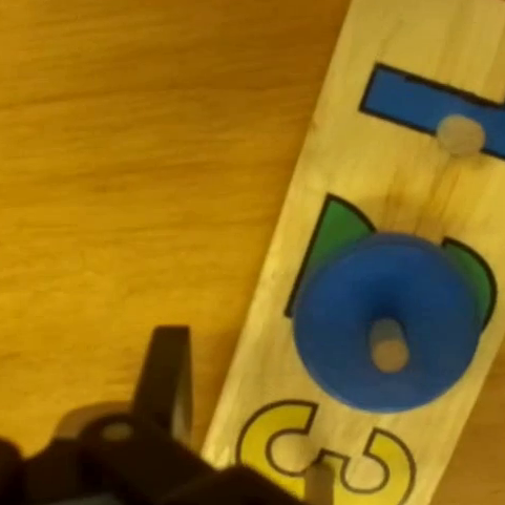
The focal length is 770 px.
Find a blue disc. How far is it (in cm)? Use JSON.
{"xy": [391, 277], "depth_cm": 16.3}
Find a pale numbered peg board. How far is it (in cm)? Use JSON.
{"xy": [446, 54], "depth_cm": 15.9}
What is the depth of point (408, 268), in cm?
16.2
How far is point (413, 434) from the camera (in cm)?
18.6
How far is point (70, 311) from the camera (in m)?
0.187
